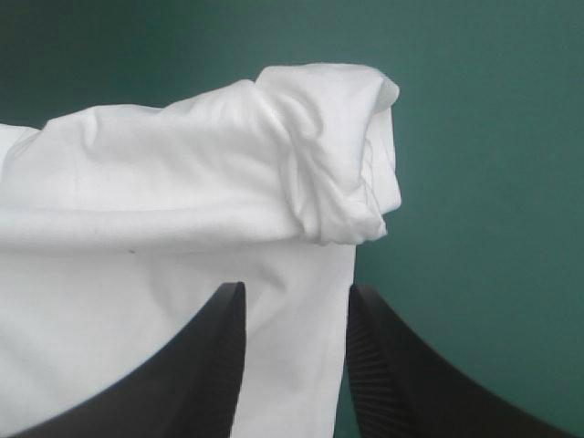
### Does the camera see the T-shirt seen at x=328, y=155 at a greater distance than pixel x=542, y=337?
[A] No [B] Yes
[A] No

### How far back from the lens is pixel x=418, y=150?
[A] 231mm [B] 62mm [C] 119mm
[A] 231mm

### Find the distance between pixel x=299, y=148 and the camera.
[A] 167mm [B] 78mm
[A] 167mm

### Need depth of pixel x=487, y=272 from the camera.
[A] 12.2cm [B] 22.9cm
[B] 22.9cm

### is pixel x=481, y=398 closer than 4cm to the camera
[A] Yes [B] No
[B] No

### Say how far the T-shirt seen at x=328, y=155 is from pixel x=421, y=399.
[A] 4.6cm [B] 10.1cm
[B] 10.1cm

